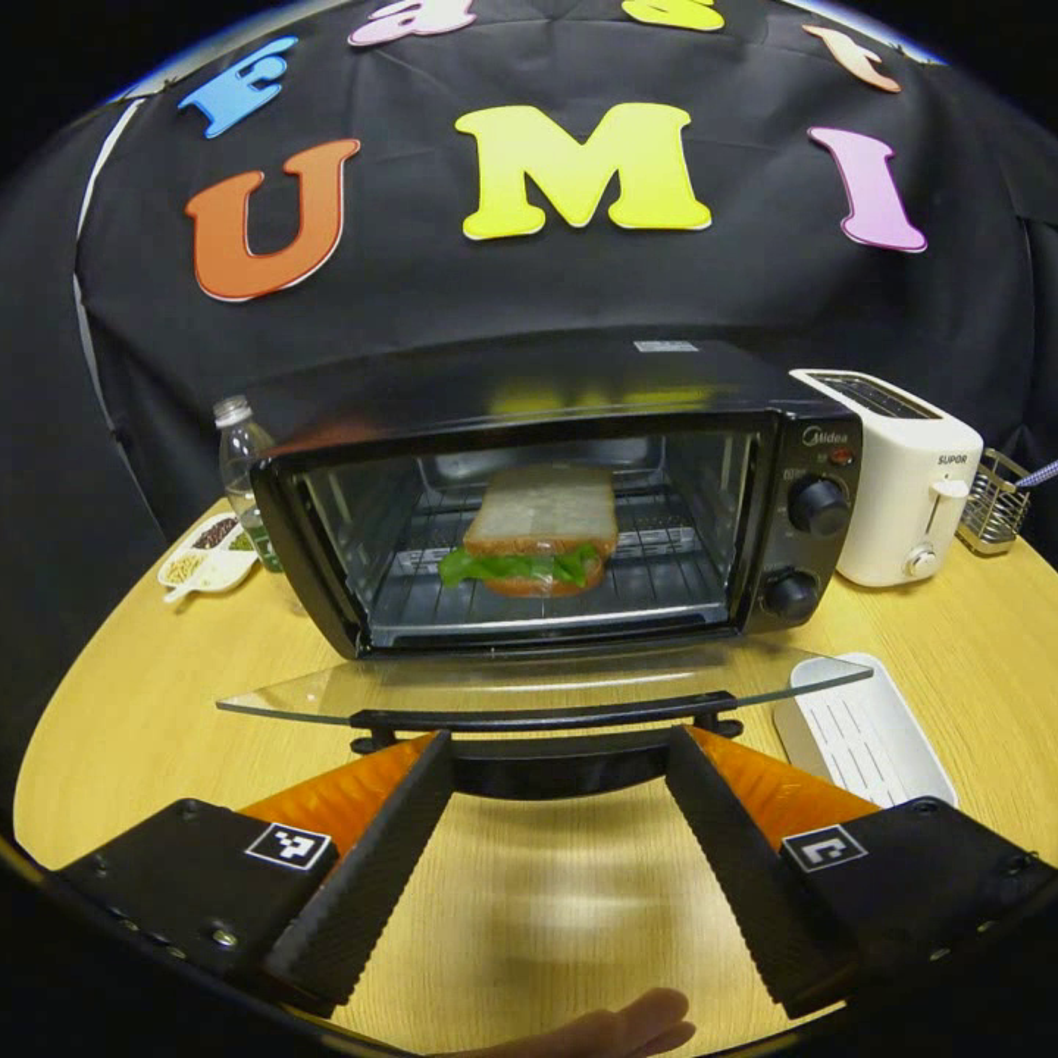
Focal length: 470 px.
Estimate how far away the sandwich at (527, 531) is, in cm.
31.8
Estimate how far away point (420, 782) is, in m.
0.11
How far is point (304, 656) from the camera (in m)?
0.33
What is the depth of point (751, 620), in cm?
27.9
